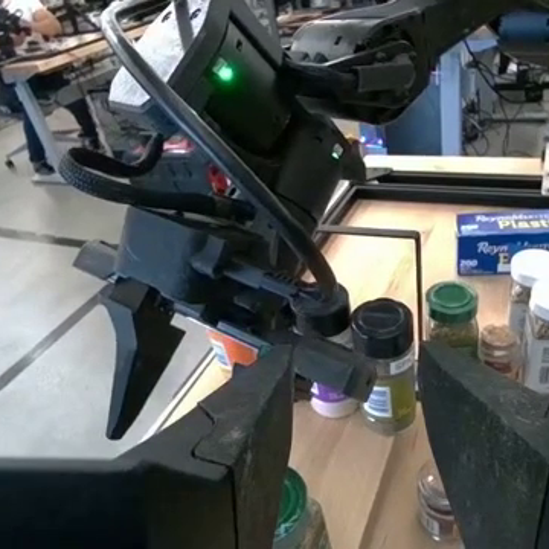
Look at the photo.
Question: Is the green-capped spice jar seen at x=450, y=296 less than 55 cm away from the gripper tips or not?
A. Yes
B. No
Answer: A

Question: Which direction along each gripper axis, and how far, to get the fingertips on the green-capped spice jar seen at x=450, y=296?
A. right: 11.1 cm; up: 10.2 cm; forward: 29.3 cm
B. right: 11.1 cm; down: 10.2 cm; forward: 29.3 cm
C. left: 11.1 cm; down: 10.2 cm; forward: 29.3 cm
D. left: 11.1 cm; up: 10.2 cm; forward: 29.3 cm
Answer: B

